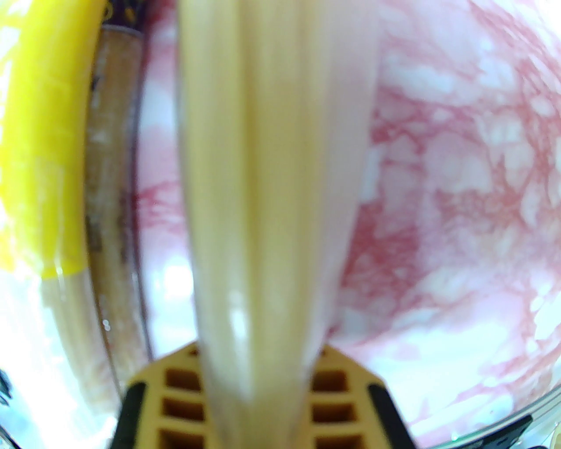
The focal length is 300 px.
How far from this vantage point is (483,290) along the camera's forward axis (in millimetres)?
100

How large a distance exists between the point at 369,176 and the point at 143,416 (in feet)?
0.327

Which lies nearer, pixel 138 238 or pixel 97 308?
pixel 97 308

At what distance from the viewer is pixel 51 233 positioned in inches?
2.67

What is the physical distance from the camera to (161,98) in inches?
4.05

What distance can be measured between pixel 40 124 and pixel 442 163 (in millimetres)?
134

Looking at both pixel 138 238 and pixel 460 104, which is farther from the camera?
pixel 138 238

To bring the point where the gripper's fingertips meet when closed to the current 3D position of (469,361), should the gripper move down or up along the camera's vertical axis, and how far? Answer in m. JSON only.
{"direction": "down", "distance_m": 0.031}

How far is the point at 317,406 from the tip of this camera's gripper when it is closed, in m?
0.037

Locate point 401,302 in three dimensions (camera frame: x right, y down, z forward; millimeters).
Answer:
(57, 37, 106)

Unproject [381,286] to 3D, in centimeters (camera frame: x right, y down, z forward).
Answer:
(4.7, 2.9, 10.6)

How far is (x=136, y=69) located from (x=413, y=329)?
0.157 metres

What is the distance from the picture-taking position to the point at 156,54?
3.92 inches

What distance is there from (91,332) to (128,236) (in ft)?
0.137

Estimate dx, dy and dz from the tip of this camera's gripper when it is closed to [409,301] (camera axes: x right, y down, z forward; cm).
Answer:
(5.8, -1.2, 1.6)

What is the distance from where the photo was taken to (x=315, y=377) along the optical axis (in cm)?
6.6

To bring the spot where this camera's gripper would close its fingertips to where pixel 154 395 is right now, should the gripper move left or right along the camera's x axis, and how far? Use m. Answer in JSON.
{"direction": "left", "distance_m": 0.027}

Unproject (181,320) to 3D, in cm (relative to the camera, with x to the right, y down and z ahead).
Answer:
(-3.6, 4.8, 12.0)

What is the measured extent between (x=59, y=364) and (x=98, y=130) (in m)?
0.085

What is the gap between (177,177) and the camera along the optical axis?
0.354 feet

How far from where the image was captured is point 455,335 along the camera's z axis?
0.106 m

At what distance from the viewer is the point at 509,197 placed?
0.091 m

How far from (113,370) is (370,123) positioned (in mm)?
144

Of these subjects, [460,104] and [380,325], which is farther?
[380,325]

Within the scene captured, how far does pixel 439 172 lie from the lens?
95 millimetres
